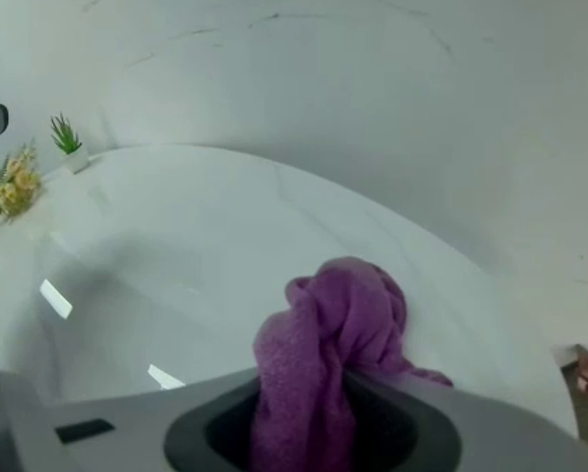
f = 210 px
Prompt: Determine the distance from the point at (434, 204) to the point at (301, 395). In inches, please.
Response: 12.1 inches

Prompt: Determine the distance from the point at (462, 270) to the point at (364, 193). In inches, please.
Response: 7.2 inches

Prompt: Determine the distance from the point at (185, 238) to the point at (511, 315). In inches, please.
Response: 12.0 inches

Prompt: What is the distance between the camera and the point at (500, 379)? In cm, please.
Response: 8.7 centimeters

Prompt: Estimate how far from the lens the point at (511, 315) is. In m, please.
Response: 0.118 meters

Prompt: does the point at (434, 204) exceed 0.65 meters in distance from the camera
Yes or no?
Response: No

